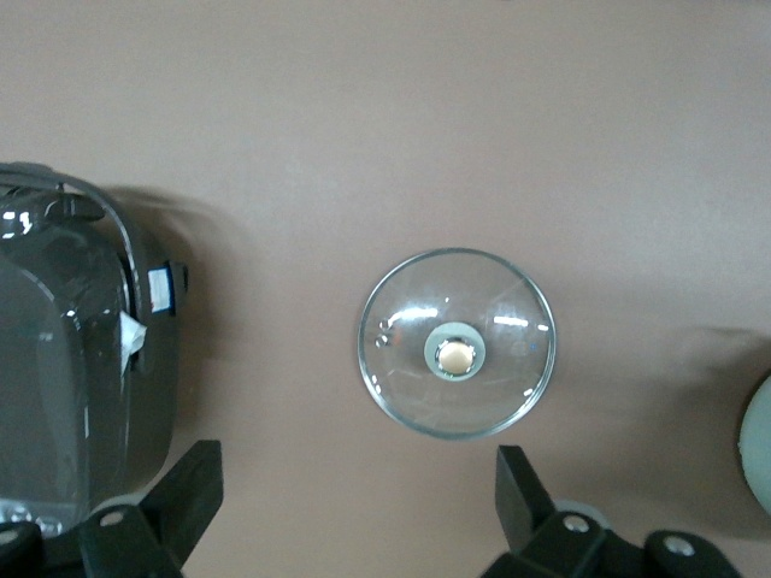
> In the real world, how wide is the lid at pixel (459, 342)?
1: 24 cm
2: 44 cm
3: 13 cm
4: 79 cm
1: 24 cm
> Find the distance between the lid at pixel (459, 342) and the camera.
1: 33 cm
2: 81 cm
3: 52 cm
3: 52 cm
